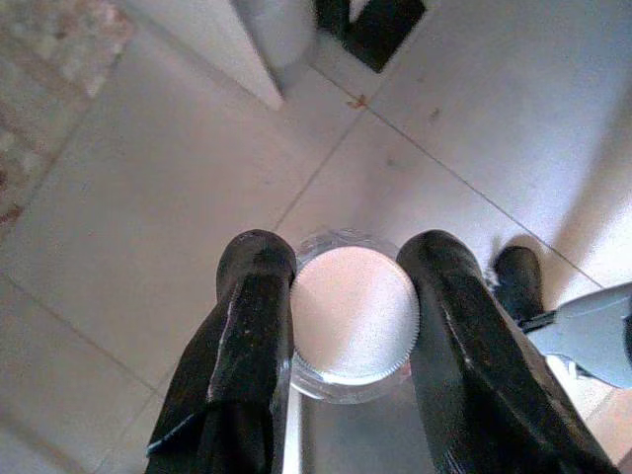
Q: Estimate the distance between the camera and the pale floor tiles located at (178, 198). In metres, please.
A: 0.670
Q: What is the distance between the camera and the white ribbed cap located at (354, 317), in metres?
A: 0.086
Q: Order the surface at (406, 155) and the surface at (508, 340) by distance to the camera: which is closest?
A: surface at (508, 340)
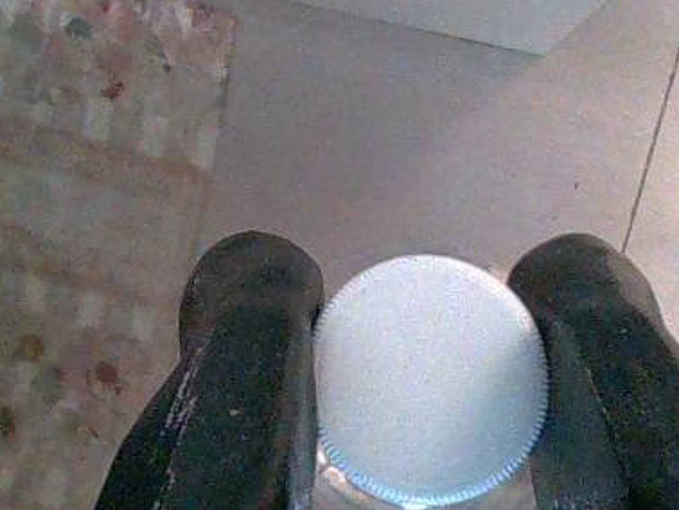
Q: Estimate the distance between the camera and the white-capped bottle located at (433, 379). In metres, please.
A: 0.086
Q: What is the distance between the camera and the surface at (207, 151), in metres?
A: 0.657
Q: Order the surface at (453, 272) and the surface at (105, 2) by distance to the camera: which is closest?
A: surface at (453, 272)
